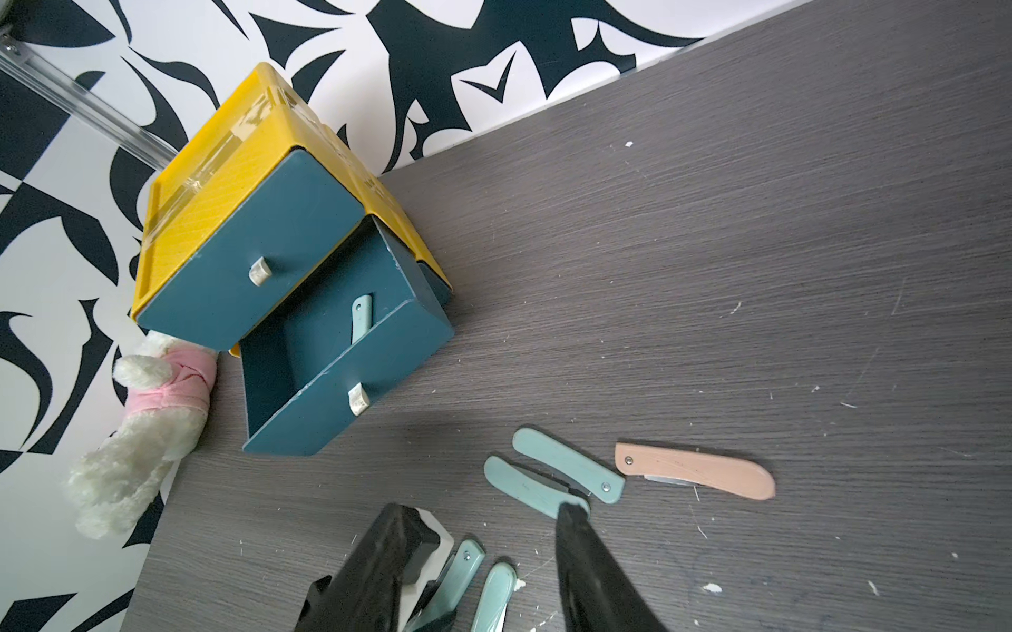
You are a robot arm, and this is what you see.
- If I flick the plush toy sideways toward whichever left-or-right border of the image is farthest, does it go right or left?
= right
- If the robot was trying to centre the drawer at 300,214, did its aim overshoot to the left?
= no
